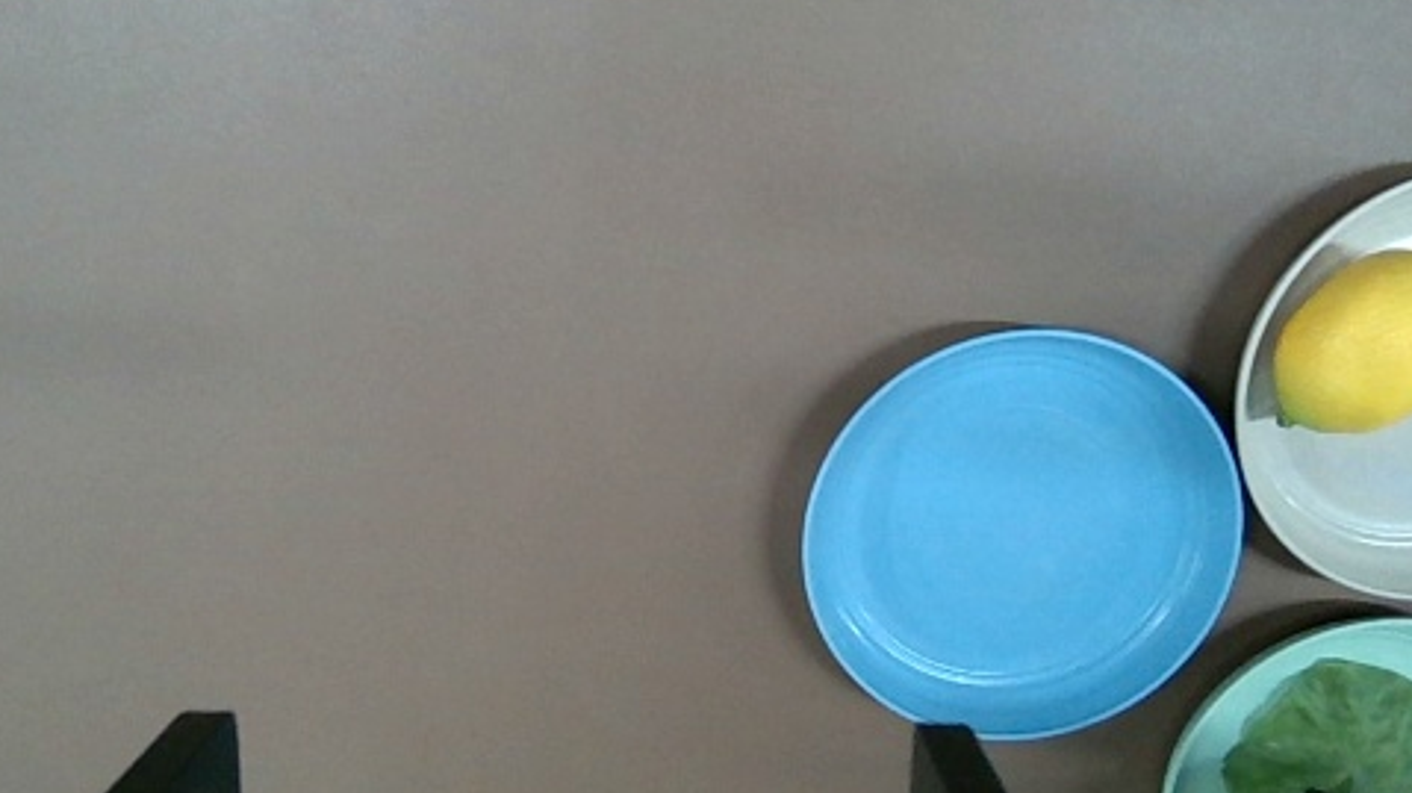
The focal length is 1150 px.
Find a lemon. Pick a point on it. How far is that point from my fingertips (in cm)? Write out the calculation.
Where the fingertips would meet: at (577, 777), depth ~ 16.4 cm
Lemon: at (1381, 343), depth ~ 44.9 cm
Ahead = object depth - fingertip depth = 44.9 - 16.4 = 28.5 cm
Right of the fingertips ~ 30.1 cm
Down from the fingertips ~ -6.3 cm
Total distance = sqrt(ahead**2 + right**2 + down**2) = sqrt(28.5**2 + 30.1**2 + (-6.3)**2) = 41.9 cm
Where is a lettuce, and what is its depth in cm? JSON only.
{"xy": [1336, 753], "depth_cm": 54.6}
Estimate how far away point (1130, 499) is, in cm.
52.3
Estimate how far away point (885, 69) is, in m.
0.489
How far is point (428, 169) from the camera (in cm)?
50.0
